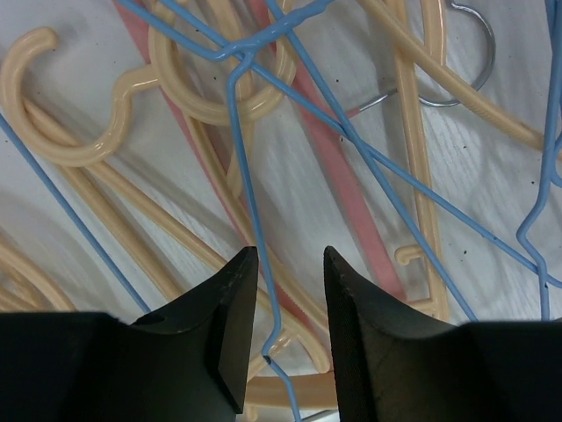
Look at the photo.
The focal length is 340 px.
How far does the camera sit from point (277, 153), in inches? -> 7.4 inches
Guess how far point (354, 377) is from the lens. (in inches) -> 3.0 inches
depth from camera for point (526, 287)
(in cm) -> 20.1 centimeters
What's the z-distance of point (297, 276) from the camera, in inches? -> 8.2 inches
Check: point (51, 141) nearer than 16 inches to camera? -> yep
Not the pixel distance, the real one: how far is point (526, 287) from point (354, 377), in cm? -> 17.8 centimeters
